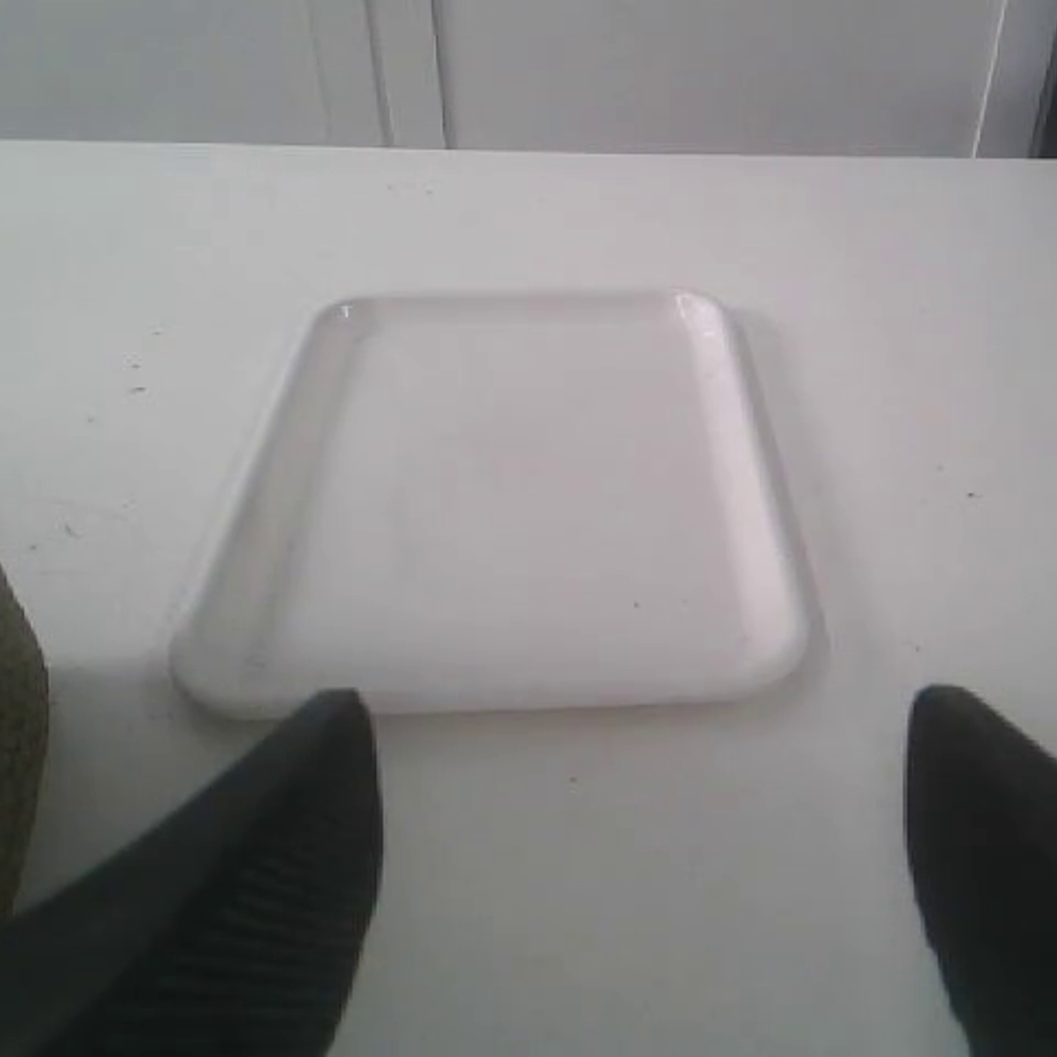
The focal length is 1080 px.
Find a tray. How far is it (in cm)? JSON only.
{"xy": [507, 503], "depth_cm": 39.8}
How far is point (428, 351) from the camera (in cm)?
48.7
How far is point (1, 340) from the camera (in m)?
0.49
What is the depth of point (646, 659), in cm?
33.5
